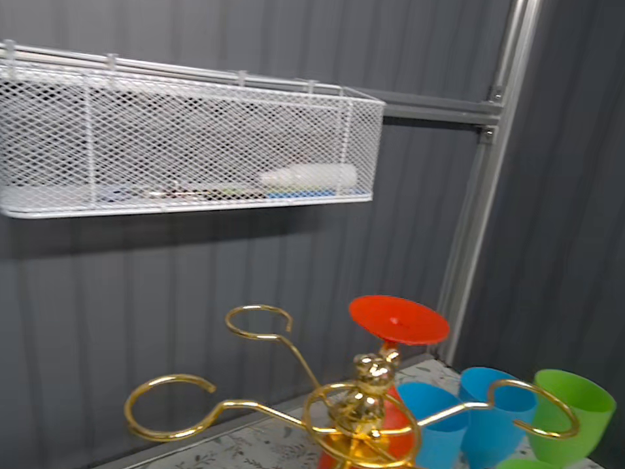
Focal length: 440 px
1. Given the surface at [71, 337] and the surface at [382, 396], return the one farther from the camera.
surface at [71, 337]
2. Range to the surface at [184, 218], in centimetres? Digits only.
54.2
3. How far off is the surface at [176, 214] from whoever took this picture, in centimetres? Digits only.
53.6
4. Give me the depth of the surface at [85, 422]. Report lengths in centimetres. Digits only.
53.3
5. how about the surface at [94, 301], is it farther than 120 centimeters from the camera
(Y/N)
N
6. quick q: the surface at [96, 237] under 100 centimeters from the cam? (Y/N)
Y
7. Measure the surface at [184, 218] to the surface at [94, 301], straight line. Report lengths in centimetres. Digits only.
14.4
